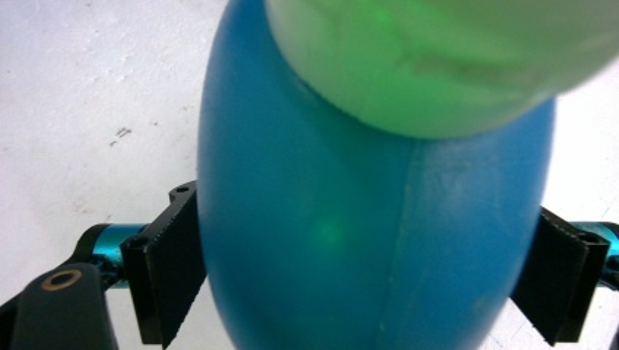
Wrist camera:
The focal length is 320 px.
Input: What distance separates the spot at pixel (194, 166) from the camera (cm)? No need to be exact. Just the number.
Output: 21
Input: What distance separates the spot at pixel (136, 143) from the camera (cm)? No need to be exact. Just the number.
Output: 21
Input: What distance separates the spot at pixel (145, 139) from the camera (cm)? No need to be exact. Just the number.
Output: 21
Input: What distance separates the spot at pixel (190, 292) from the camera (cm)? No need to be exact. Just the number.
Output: 8
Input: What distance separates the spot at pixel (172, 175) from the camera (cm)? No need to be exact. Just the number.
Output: 20
